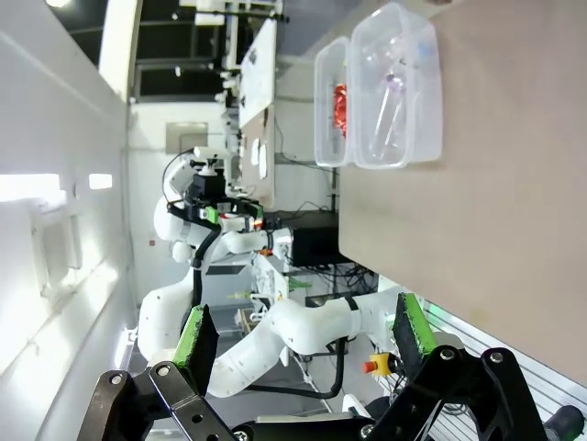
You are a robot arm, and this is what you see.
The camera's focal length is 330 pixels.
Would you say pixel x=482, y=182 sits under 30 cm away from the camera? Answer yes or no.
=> No.
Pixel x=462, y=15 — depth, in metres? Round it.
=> 0.47 m.
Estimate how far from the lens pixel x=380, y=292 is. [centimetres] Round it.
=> 96 cm.
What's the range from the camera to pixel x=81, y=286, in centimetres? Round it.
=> 324 cm.
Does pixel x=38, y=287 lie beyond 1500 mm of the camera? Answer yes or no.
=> Yes.
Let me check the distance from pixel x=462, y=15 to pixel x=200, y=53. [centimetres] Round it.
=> 483 cm.
